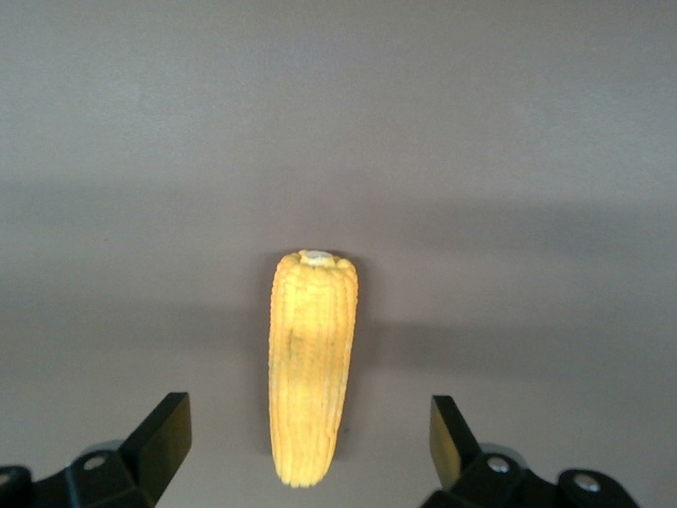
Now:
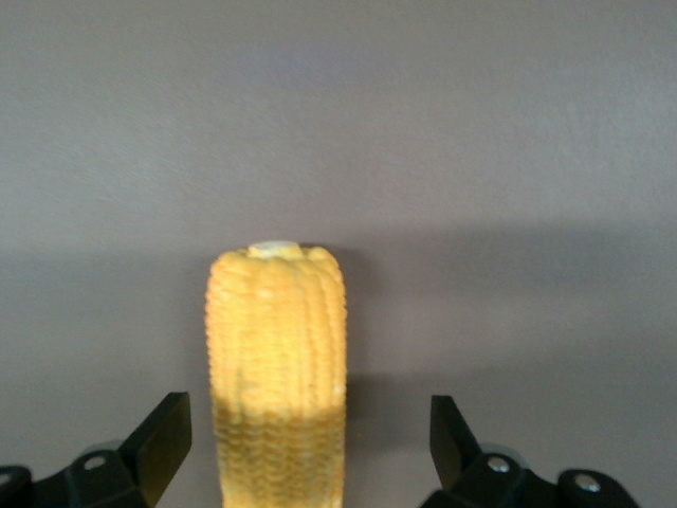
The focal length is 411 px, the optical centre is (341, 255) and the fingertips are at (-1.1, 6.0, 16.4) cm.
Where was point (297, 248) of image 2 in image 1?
[332, 258]
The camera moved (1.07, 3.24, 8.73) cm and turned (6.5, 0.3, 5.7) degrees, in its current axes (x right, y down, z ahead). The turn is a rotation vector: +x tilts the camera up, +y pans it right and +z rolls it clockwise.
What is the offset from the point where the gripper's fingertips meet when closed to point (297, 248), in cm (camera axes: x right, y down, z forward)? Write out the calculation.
Match in image 1: (332, 258)
Lens distortion: small
Corrected for the turn = (332, 258) rotated by (-6.5, -0.3, -5.7) degrees = (332, 306)
Parallax in y = 306 - 248 = 58 px
Pixels from centre = 306 - 255 = 51 px
Depth = (focal length * move down - pixels from centre * move ahead) / parallax = (411 * 3.24 - 51 * 8.73) / 58 = (1331.64 - 445.23) / 58 = 886.41 / 58 = 15.3 cm
Right of the camera = (x - centre x) * depth / focal length = (297 - 341) * 15.3 / 411 = -1.6 cm
Down from the camera = (y - centre y) * depth / focal length = (248 - 255) * 15.3 / 411 = -0.3 cm
From the fingertips = (right, down, depth) - fingertips = (-1.6, -0.3, 15.3) - (-1.1, 6.0, 16.4) = (-0.5, -6.3, -1.1) cm
If I closed now, would that point be between the fingertips? no
